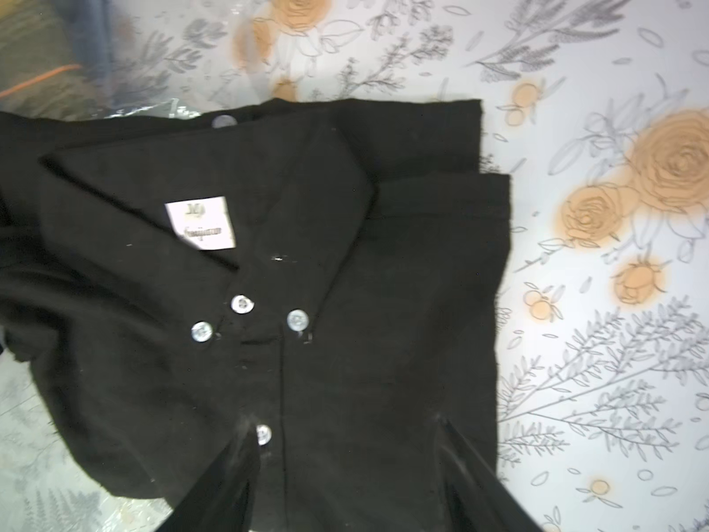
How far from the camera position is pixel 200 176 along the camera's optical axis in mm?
152

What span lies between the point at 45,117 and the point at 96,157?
0.071m

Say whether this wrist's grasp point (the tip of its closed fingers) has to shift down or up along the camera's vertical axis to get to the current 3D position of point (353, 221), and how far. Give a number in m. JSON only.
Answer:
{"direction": "up", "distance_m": 0.073}

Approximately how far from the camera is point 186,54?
202 millimetres

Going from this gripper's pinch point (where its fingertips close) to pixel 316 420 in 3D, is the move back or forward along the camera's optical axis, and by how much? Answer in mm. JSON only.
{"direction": "forward", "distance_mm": 82}

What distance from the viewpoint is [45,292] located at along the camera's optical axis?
0.520 feet

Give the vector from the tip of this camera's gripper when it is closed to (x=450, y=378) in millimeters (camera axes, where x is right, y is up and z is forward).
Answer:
(55, -6, 69)

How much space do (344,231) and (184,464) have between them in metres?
0.173

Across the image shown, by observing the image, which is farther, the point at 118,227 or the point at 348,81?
the point at 348,81

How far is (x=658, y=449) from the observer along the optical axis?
16.5 centimetres

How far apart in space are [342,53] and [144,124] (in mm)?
120

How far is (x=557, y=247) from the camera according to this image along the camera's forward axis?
167 mm

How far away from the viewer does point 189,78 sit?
0.203m

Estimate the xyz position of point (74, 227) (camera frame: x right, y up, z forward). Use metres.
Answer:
(-0.153, 0.020, 0.156)

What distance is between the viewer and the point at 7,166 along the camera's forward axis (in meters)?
0.152

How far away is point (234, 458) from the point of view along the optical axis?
0.250 feet

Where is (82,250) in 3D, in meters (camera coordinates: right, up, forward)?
(-0.154, 0.008, 0.161)

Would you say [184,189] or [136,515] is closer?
[184,189]

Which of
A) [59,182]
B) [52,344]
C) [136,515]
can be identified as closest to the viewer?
[59,182]

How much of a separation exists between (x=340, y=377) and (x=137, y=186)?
0.147m

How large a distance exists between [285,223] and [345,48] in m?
0.110

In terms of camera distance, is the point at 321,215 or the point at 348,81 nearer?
the point at 321,215

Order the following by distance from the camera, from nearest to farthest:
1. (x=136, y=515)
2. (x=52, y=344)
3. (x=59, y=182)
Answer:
(x=59, y=182), (x=52, y=344), (x=136, y=515)

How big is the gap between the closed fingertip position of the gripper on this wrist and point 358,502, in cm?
11.7

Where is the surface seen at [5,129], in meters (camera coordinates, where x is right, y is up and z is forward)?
(-0.188, 0.068, 0.152)

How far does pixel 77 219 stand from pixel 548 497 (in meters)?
0.304

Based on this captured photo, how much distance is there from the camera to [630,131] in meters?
0.157
